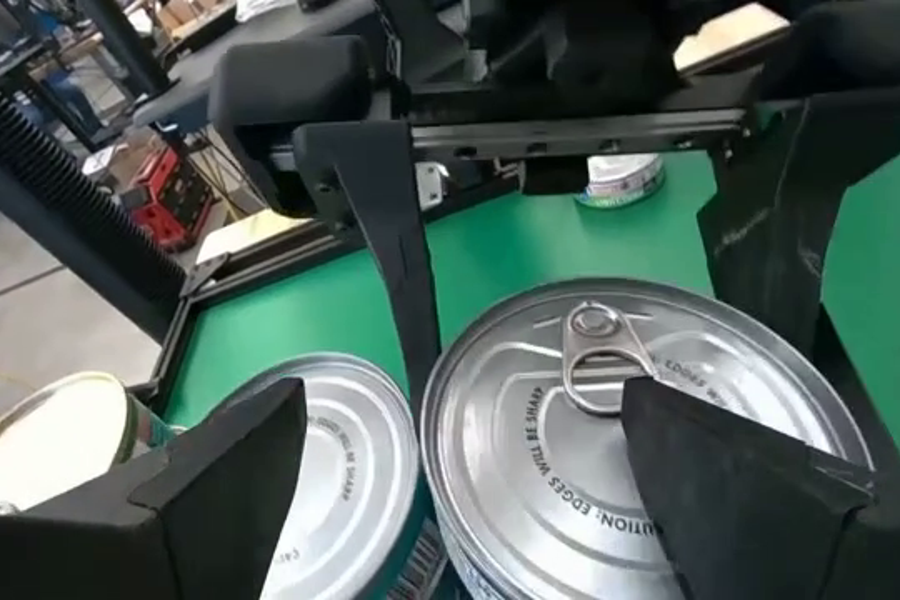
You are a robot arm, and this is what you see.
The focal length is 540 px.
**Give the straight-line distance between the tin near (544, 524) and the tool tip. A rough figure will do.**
Around 3 cm to the tin near (544, 524).

